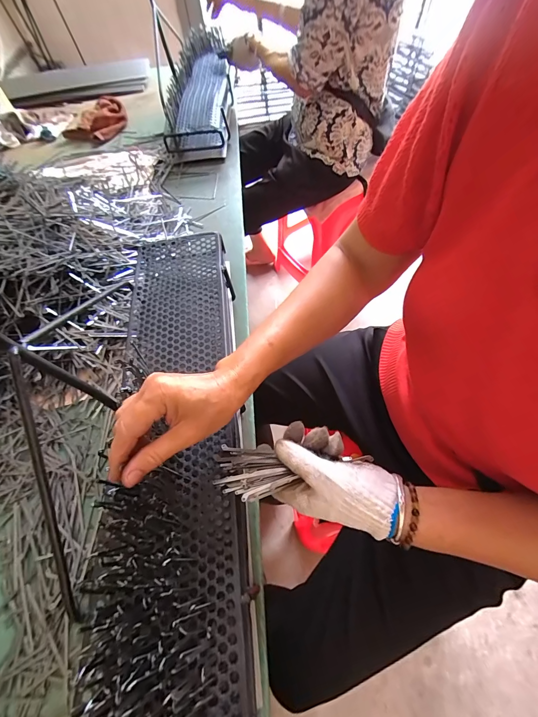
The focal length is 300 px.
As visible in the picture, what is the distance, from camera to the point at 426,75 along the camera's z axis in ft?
6.39

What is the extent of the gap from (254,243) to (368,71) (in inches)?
29.56

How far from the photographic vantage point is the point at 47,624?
1.127 ft

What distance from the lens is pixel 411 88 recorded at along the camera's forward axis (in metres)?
1.96

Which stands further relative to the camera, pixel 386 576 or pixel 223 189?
pixel 223 189

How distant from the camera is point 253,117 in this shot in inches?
84.01

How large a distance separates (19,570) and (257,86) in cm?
265.9

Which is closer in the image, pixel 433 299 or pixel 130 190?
pixel 433 299

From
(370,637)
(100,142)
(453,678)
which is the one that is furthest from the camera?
(100,142)

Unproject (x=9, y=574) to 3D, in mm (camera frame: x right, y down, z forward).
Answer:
(-321, 267, 377)

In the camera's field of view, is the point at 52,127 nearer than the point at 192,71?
No

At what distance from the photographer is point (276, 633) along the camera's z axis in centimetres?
40.2

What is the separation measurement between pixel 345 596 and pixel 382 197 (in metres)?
0.49

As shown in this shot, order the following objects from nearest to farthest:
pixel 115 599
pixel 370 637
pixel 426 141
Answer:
pixel 426 141, pixel 115 599, pixel 370 637

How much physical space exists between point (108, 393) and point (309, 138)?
0.83 metres

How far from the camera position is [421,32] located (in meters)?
1.76

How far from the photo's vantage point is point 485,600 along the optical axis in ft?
1.29

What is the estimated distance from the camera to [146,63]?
1.18 m

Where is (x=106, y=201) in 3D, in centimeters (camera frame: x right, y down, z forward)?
(-37.5, -36.2, 70.5)

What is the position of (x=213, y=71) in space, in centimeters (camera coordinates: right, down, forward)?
(-17.6, -90.5, 96.1)

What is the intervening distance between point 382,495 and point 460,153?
0.28 meters

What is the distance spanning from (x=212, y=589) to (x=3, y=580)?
0.30m

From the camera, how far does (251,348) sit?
1.019 ft
